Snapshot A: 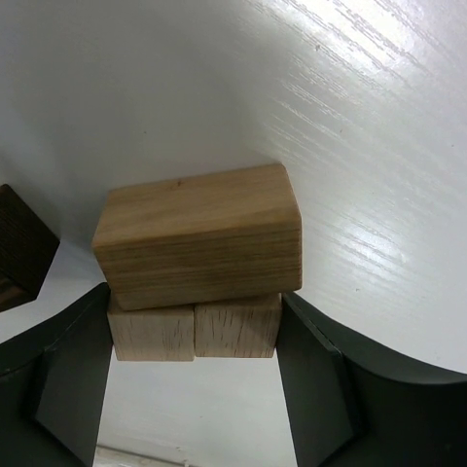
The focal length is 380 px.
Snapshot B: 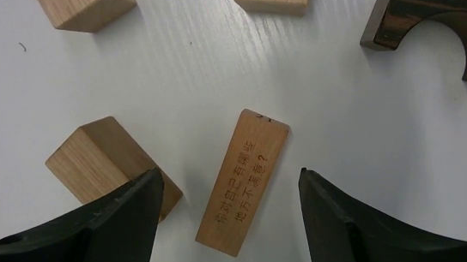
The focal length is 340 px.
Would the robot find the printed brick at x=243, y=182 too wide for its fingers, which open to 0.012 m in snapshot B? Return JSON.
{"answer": true}
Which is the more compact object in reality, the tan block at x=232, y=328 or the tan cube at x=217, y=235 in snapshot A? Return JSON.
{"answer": "tan block"}
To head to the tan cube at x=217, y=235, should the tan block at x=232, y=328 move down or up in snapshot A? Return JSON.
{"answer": "up"}
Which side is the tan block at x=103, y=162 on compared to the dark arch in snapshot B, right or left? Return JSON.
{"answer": "left"}
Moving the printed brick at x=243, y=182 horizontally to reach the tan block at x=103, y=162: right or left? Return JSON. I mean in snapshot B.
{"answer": "left"}
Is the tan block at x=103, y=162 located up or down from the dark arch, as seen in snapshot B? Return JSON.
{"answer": "down"}
